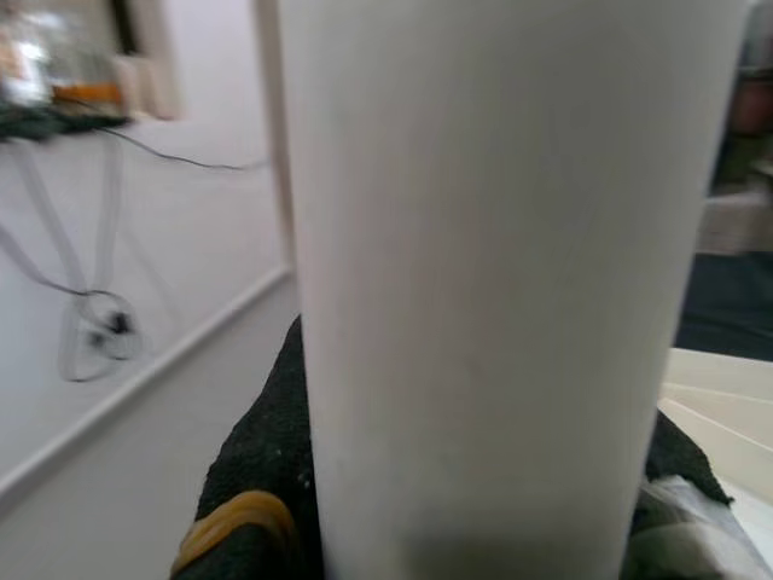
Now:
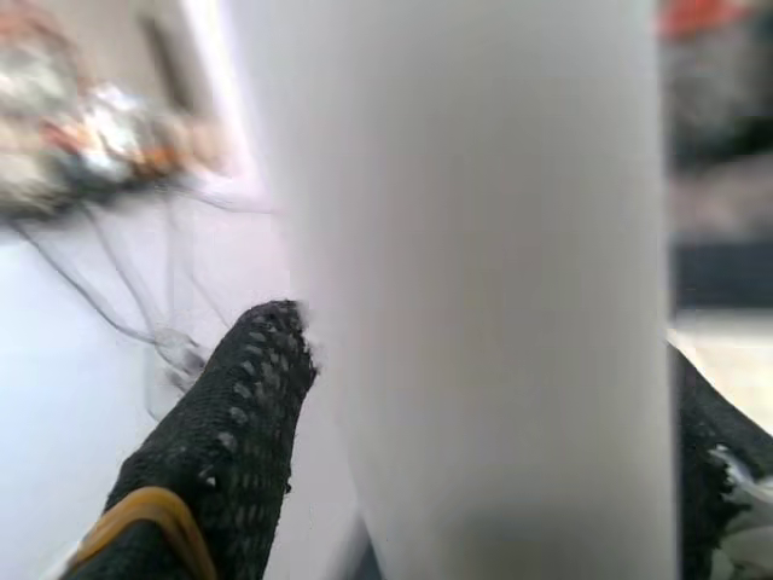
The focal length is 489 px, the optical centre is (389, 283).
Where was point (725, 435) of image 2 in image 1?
on the gripper
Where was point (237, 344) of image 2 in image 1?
on the gripper
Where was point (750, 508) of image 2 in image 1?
on the gripper
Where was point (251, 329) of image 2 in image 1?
on the gripper
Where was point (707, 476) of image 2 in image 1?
on the gripper
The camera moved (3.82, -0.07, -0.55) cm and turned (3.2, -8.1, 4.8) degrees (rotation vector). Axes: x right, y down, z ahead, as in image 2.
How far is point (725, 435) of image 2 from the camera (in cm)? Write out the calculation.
Match in image 1: it moves with the camera, so can't triangulate
Depth: about 5.9 cm
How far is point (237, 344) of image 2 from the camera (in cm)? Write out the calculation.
Match in image 1: it moves with the camera, so can't triangulate
Depth: about 7.5 cm
